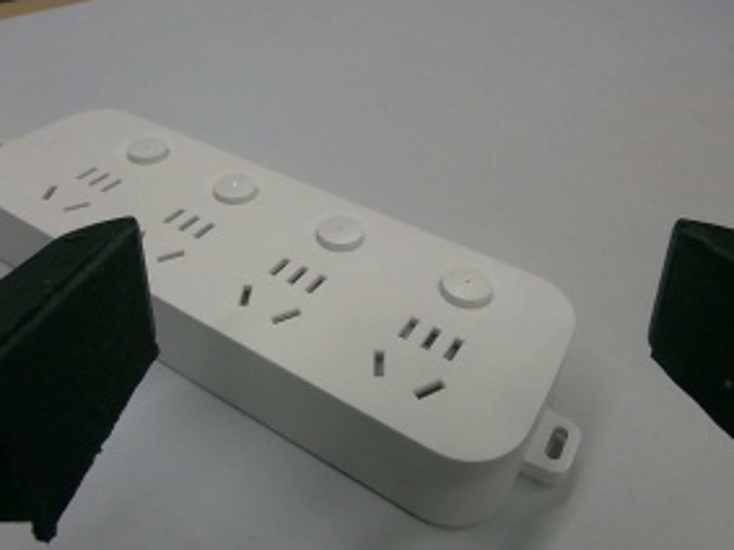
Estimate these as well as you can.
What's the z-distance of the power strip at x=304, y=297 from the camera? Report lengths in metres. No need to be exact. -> 0.15 metres
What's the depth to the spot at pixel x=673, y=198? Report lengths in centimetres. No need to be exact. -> 26 centimetres
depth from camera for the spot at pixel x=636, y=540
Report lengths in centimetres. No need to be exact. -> 14 centimetres
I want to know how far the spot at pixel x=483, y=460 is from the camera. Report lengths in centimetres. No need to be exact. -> 12 centimetres
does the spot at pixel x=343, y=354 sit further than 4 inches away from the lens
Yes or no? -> Yes
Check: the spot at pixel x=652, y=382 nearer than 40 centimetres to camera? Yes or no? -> Yes
